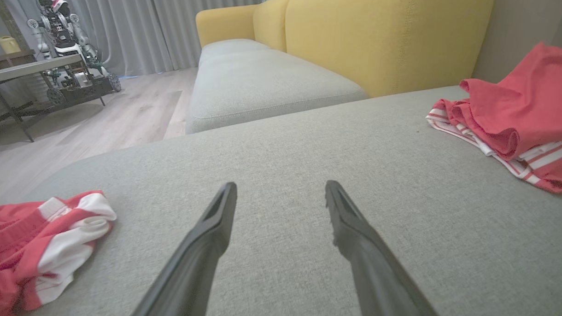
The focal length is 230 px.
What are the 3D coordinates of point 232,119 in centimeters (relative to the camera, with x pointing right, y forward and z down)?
(-13.3, 61.1, -10.6)

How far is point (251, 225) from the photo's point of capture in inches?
8.43

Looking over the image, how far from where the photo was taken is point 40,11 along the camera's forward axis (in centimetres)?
186.3

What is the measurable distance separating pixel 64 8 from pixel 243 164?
3.532m

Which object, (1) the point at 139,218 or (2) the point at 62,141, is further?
(2) the point at 62,141

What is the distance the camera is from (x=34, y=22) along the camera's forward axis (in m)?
1.853

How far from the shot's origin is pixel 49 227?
0.183 m

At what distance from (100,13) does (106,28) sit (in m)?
0.191

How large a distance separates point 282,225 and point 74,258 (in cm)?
17.9

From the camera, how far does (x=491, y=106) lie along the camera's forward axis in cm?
28.9

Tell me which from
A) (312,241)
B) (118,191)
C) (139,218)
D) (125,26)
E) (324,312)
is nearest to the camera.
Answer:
(324,312)

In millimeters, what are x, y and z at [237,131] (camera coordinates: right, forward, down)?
(-78, 404, -48)

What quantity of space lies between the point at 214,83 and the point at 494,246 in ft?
2.615

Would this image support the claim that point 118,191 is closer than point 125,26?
Yes

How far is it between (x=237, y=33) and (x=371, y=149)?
2717 millimetres

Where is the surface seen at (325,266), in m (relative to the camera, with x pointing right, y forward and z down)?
(0.035, 0.179, 0.085)

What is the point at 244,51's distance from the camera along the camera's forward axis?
55.61 inches

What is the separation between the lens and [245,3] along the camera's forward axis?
10.904ft

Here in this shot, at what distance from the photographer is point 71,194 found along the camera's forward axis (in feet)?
0.969

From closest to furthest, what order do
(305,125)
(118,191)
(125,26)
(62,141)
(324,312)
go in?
(324,312)
(118,191)
(305,125)
(62,141)
(125,26)

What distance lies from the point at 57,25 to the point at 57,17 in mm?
75

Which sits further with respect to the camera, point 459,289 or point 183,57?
point 183,57

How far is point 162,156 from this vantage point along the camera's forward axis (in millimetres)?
346
